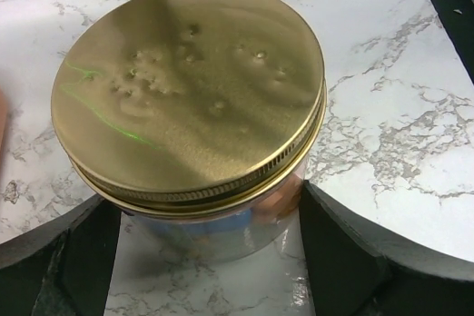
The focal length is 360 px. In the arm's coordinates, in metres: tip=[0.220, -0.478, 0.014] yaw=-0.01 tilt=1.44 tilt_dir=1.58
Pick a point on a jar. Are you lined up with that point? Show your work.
Jar: at (190, 94)
Going straight down, the gripper lands at: (210, 194)
Offset right in the picture ≈ 0.005 m, ignoring height (the point only appears left of the landing spot because of the viewpoint)
Offset up in the picture ≈ 0.001 m
Picture right, in the arm's axes = (cos(yaw), sin(yaw)) = (cos(-0.01), sin(-0.01)) = (1.000, -0.010)
Picture up, in the arm's axes = (-sin(yaw), cos(yaw)) = (0.010, 1.000)
Move = offset right × picture right + offset up × picture up = 0.005 × (1.000, -0.010) + 0.001 × (0.010, 1.000) = (0.005, 0.001) m
Goal = tip + move = (0.220, -0.478) + (0.005, 0.001) = (0.225, -0.477) m
Distance to move = √(0.005² + 0.001²) = 0.005 m
Lined up (within 0.02 m)? 0.005 < 0.02, so yes
